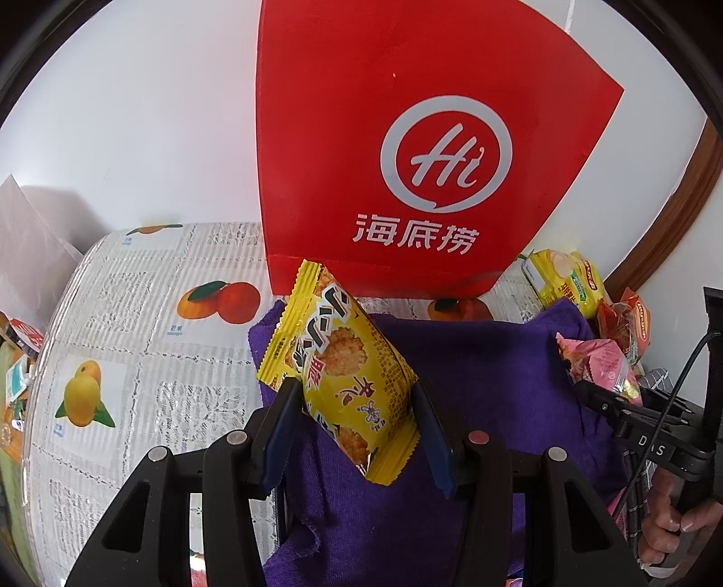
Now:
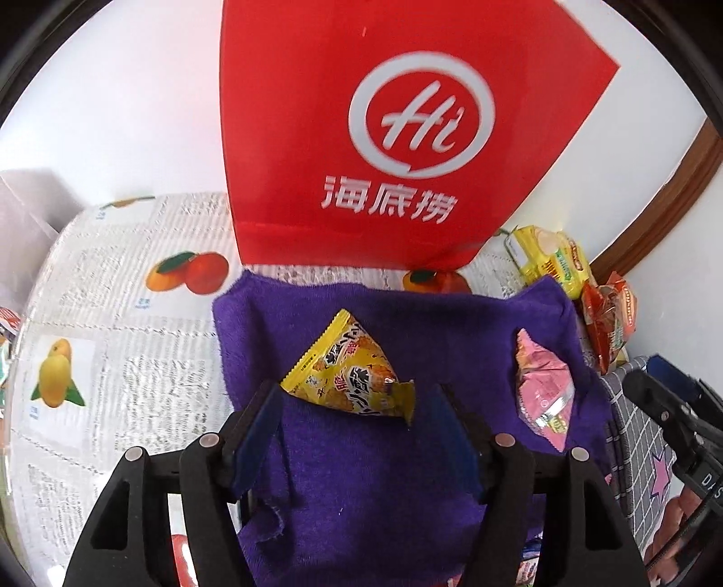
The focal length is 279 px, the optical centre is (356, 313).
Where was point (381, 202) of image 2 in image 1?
[409, 236]
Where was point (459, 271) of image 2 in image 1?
[480, 298]
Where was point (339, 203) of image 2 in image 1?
[370, 238]
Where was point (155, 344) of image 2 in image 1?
[189, 370]
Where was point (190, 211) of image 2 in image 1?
[219, 241]
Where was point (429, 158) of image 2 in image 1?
[453, 194]
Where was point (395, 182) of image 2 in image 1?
[422, 218]
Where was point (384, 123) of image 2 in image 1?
[413, 163]
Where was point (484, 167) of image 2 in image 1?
[504, 201]
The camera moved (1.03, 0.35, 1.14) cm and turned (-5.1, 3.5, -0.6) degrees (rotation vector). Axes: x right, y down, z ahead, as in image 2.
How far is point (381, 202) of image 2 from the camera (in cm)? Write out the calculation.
In image 1: (409, 236)
Lens distortion: small
With the camera's turn undone = (409, 236) rotated by (5.1, -3.5, 0.6) degrees = (394, 210)
Shift in x = 394 − 381 = 13 px
Pixels from centre = 394 − 356 = 38 px
Depth = (focal length × move right − pixels from centre × move ahead) ÷ shift = (279 × 1.03 − 38 × 1.14) ÷ 13 = (287.37 − 43.32) ÷ 13 = 244.05 ÷ 13 = 18.8 cm
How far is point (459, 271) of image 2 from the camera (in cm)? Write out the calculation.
In image 1: (480, 298)
Lens distortion: too large to triangulate
Depth by eye ≈ 29.1 cm
